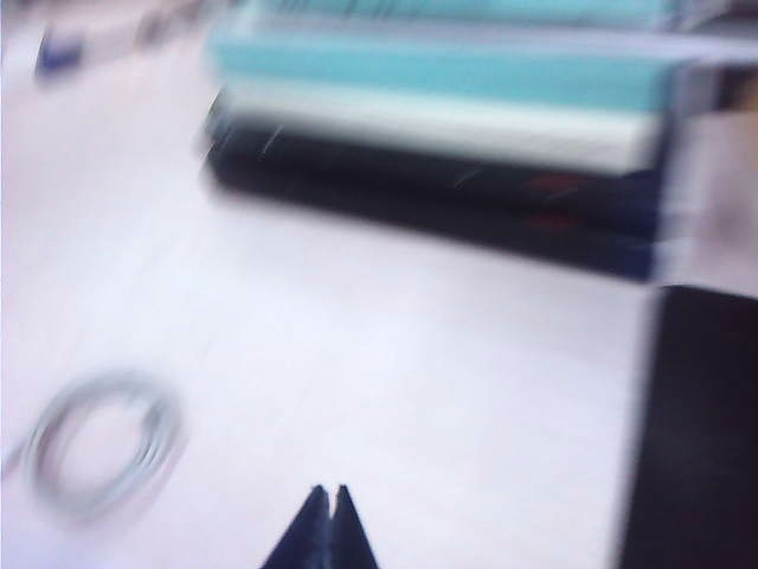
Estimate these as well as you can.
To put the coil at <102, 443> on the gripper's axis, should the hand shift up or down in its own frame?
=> down
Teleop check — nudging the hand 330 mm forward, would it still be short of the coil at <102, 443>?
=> no
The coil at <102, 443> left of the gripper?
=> yes
